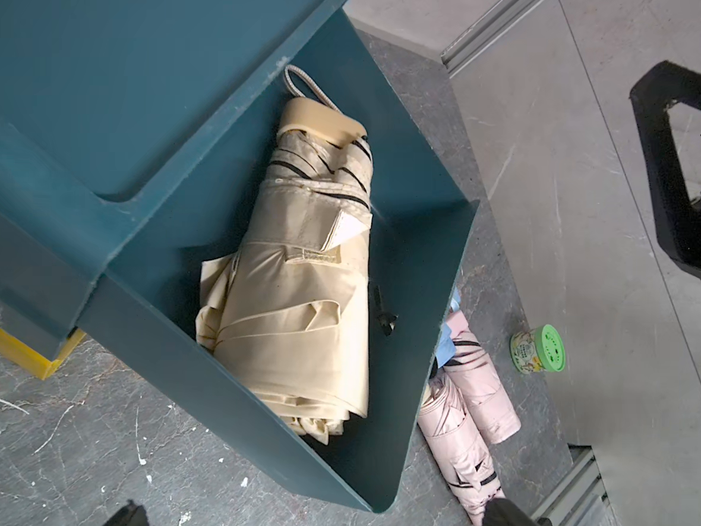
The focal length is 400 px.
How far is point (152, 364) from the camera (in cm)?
14.2
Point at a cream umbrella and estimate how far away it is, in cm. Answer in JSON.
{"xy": [284, 299], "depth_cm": 16.4}
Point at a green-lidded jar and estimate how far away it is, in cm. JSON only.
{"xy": [537, 346], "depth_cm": 60.7}
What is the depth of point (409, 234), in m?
0.278
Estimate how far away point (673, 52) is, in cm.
56.7
